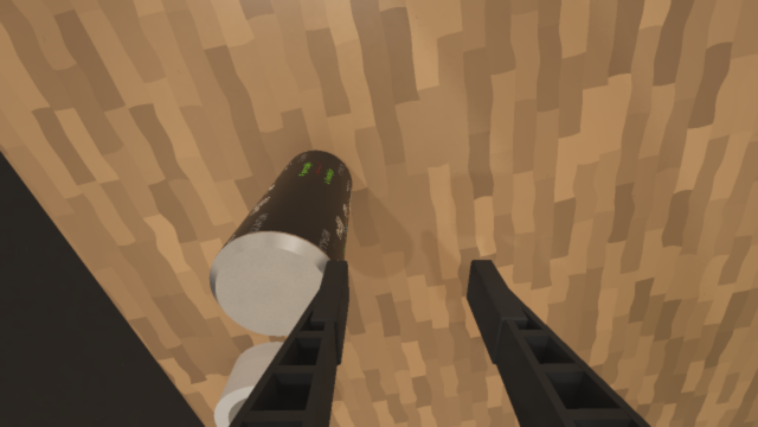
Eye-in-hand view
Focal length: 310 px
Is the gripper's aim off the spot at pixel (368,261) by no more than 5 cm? nope
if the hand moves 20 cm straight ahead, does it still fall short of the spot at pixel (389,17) nope
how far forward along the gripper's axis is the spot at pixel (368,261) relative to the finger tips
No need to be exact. That'd be 15 cm.
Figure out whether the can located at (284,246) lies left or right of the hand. left
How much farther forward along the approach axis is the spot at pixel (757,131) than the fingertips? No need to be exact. Still 16 cm.
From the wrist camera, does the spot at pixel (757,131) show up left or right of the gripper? Right for the spot at pixel (757,131).
